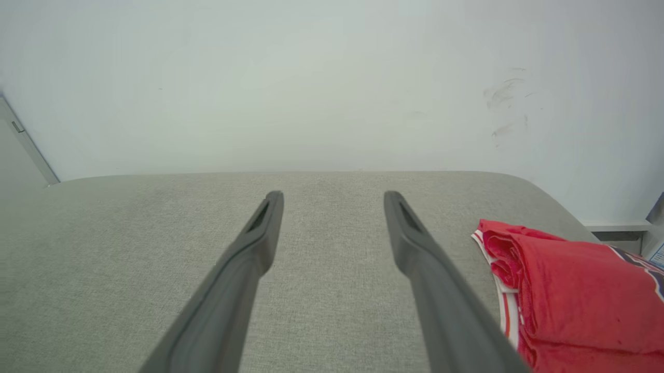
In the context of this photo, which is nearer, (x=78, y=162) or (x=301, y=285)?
(x=301, y=285)

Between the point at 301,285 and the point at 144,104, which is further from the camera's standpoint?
the point at 144,104

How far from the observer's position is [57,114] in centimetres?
72.4

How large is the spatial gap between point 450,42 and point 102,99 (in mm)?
911

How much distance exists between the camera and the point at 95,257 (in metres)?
0.332

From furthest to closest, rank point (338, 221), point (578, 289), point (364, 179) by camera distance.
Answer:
1. point (364, 179)
2. point (338, 221)
3. point (578, 289)

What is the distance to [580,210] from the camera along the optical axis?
713mm

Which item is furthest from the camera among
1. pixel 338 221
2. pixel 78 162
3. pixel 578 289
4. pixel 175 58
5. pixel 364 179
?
pixel 78 162

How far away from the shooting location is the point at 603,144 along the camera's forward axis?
0.610 meters

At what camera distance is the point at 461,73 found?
56.9 cm

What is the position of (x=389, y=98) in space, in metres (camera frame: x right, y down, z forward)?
(0.142, -0.205, 0.613)

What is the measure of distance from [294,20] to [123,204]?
1.656ft

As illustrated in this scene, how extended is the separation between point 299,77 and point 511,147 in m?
0.563

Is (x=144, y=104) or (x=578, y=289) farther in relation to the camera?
(x=144, y=104)

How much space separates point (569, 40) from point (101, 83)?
114.2 cm

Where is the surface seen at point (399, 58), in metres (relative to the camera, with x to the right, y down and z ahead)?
(0.153, -0.281, 0.567)

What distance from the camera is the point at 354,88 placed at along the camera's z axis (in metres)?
0.609

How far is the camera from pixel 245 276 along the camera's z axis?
71mm

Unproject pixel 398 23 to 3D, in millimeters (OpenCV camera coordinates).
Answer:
(143, -342, 534)

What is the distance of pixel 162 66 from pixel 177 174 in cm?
29.1

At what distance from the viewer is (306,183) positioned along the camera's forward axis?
1.587 ft

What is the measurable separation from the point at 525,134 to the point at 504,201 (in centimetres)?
33.4

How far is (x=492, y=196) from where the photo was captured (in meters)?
0.416
